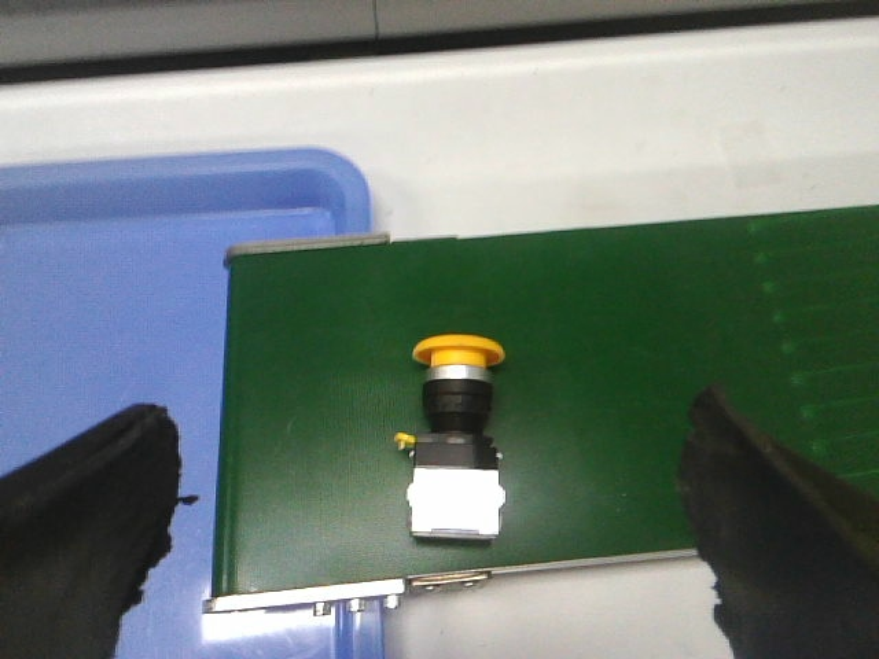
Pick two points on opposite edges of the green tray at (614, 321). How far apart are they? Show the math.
Actual size ≈ 14.2 cm
Opposite edges: (532, 236), (558, 560)
Apparent size = sqrt((558 - 532)^2 + (560 - 236)^2) = 325 px
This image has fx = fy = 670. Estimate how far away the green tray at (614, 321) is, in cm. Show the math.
Depth = focal length * actual size / apparent size = 670 * 14.2 / 325 = 29.3 cm
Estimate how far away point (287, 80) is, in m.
0.436
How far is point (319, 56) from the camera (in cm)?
45.1
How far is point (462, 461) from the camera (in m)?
0.266
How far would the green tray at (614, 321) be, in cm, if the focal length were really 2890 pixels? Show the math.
Depth = focal length * actual size / apparent size = 2890 * 14.2 / 325 = 126.3 cm
